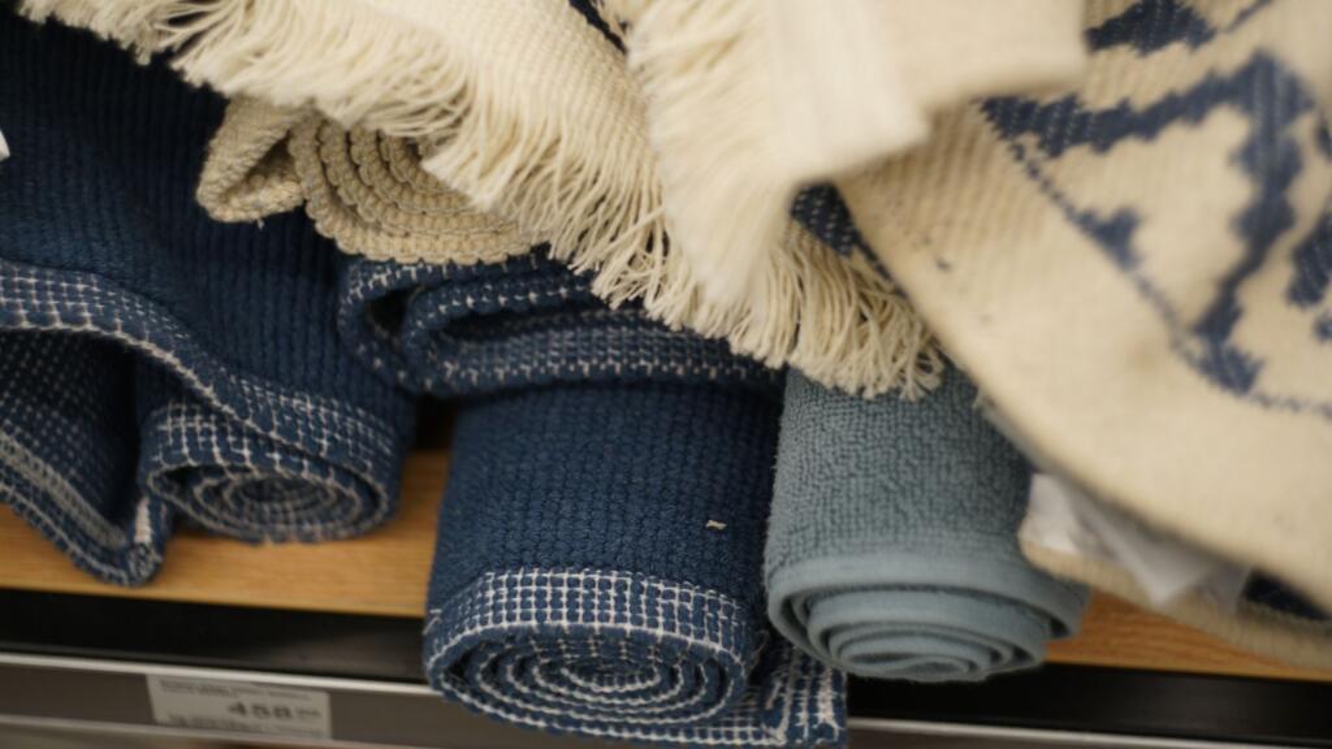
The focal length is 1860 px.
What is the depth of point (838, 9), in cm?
50.9
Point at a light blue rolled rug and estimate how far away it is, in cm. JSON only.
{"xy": [905, 538], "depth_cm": 56.1}
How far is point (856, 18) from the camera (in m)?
0.503
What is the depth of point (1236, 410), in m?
0.514
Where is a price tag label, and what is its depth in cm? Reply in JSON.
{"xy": [239, 706], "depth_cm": 70.0}
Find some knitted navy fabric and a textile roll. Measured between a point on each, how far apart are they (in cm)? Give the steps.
Knitted navy fabric: pixel (518, 332), depth ≈ 66.9 cm
Textile roll: pixel (621, 571), depth ≈ 62.1 cm
Difference in the image plane ≈ 8.9 cm
Depth difference = 66.9 − 62.1 = 4.8 cm
Straight-line distance = √(difference in the image plane² + depth difference²) = √(8.9² + 4.8²) = 10.1 cm
